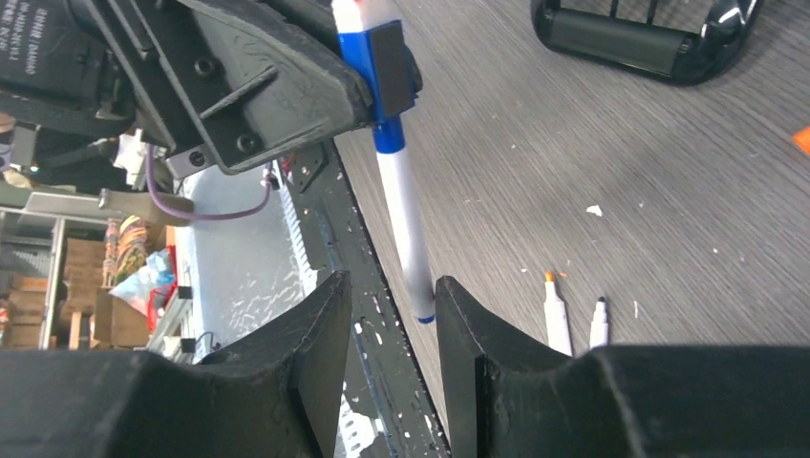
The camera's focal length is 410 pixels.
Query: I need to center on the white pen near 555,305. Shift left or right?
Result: Should be right.
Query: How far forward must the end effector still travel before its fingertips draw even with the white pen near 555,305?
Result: 5.3 cm ahead.
